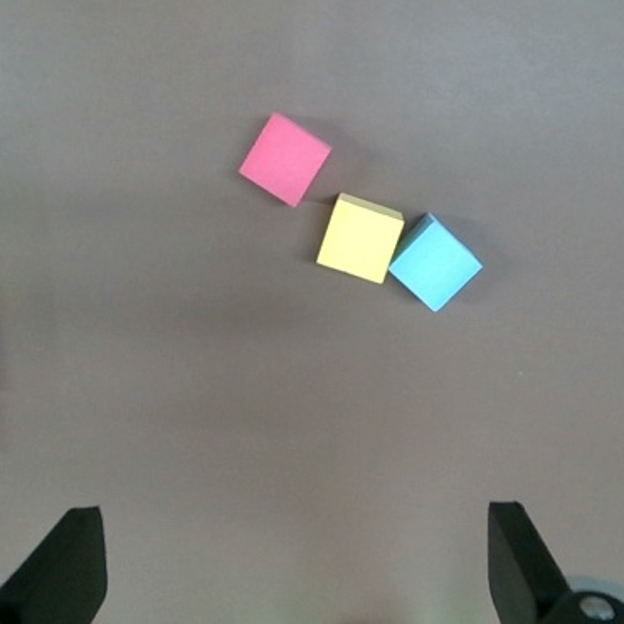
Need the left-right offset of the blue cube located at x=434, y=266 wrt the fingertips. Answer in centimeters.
right 9.9 cm
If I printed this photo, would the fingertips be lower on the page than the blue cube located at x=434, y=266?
yes
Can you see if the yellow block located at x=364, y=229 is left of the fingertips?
no
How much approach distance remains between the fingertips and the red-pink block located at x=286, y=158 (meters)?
about 0.417 m
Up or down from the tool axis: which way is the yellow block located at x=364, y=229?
up
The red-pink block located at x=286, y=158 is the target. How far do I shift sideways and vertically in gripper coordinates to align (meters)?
left 0.032 m, up 0.116 m
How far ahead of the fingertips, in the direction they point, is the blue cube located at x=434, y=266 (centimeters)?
about 42.2 cm
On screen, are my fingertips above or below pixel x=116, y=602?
above
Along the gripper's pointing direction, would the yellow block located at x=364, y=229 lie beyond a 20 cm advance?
yes
